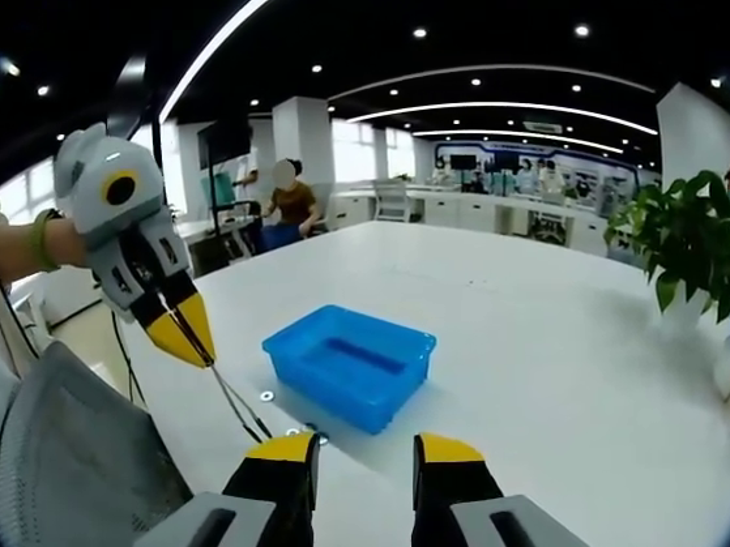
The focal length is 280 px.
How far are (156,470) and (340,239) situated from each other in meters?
0.91

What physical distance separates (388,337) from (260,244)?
7.136 ft

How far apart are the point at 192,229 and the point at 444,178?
468.3 centimetres

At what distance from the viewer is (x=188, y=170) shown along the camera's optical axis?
355.1 centimetres

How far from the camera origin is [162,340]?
0.14 meters

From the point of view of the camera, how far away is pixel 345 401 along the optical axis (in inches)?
9.05

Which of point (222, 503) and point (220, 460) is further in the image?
point (220, 460)

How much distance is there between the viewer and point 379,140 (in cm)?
562.6

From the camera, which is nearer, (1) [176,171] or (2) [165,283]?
(2) [165,283]

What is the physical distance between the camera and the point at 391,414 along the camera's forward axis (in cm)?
23.7

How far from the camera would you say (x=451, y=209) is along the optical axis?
8.664ft

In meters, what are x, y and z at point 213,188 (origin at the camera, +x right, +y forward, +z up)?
(-1.071, 1.695, 0.631)

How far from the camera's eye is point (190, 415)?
0.24 m

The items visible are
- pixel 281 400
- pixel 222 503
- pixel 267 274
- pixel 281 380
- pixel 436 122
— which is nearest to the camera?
pixel 222 503

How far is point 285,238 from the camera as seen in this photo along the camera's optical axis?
217.9cm

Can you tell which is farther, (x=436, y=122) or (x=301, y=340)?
(x=436, y=122)

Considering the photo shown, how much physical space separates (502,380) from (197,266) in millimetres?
2986

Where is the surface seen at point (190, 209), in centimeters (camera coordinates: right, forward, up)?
(-278.8, 371.0, 109.8)

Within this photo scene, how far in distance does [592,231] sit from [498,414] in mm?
2554

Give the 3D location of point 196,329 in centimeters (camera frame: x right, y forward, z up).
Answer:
(-11.4, 15.8, -3.5)

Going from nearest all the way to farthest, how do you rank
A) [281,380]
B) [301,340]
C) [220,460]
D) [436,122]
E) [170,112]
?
1. [220,460]
2. [281,380]
3. [301,340]
4. [170,112]
5. [436,122]

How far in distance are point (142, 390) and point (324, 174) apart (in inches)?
169.80

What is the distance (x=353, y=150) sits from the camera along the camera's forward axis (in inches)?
215.68
